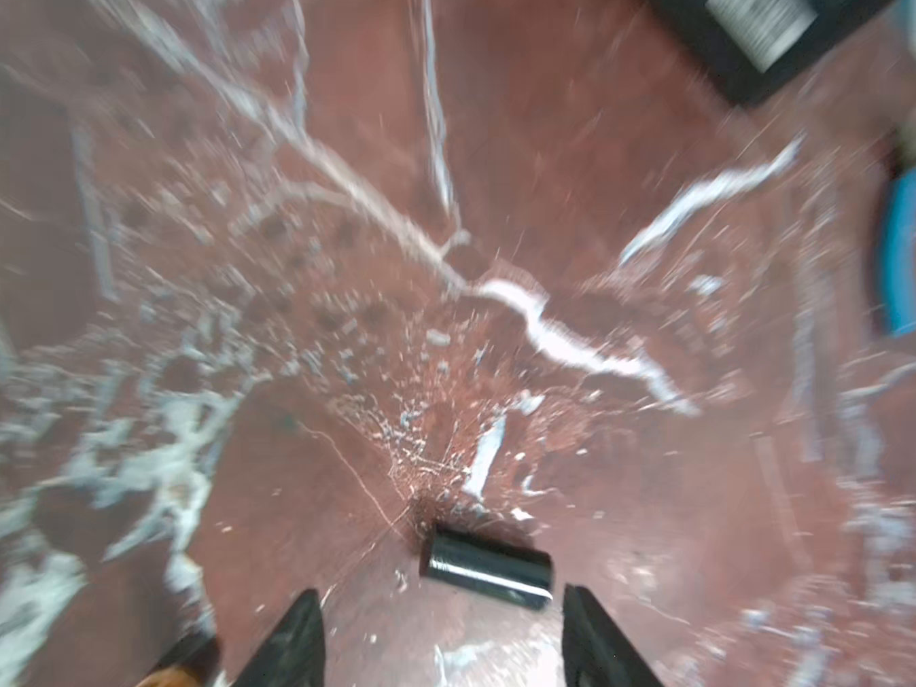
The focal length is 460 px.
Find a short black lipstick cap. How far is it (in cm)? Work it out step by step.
Location: (488, 570)
Endpoints: (422, 546), (553, 586)
Apparent size = sqrt((553 - 422)^2 + (586 - 546)^2) = 137 px
True size: about 5.2 cm
Depth = focal length * true size / apparent size = 460 * 5.2 / 137 = 17.5 cm
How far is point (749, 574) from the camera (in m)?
0.20
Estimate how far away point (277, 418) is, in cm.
17.7
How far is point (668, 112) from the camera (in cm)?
23.5
